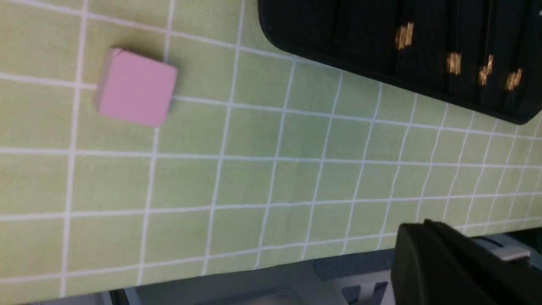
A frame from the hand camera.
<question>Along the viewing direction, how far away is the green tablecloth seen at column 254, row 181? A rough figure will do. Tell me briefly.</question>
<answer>30cm from the camera.</answer>
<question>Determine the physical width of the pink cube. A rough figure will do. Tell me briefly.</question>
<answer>Maybe 4cm.</answer>
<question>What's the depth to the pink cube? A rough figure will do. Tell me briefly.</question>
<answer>The pink cube sits about 21cm away.</answer>
